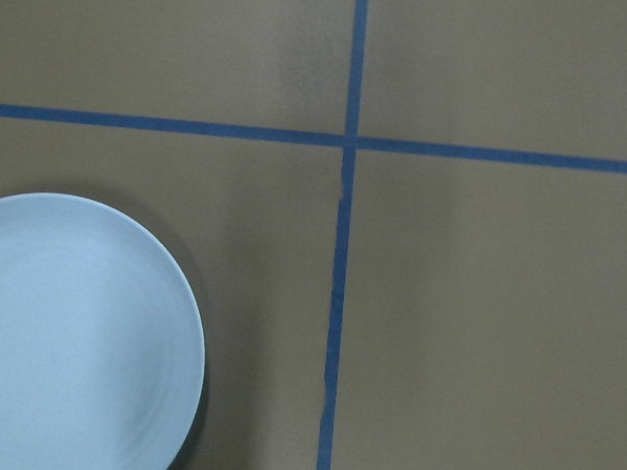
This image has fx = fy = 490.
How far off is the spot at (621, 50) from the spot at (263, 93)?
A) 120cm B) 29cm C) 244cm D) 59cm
B
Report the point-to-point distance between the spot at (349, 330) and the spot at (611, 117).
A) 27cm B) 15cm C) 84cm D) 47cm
A
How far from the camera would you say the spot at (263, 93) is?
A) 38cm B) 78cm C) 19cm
A
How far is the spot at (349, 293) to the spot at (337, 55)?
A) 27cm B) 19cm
B
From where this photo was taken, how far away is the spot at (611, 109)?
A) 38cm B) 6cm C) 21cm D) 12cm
A
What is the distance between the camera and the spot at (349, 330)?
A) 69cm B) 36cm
B
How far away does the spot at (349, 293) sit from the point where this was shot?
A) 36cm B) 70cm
A
